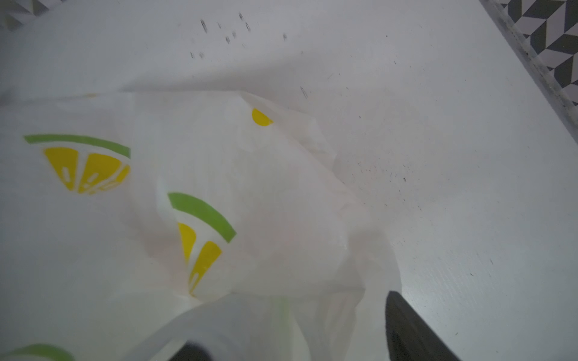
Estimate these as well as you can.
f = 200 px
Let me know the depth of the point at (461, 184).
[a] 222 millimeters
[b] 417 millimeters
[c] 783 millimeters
[a]
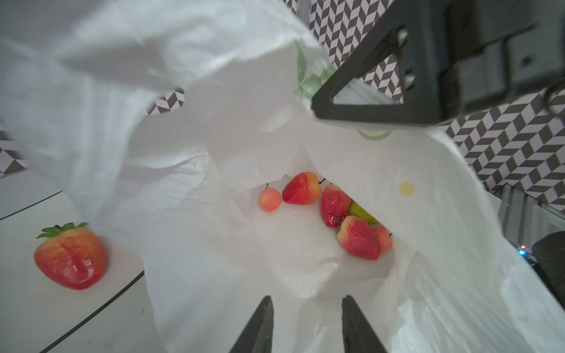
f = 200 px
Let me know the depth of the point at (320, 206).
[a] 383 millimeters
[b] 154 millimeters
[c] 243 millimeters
[a]
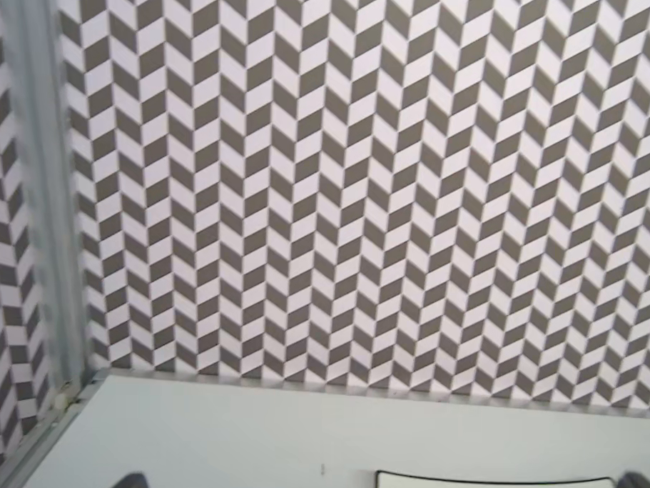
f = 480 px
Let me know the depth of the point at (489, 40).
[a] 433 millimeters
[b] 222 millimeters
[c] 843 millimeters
[a]
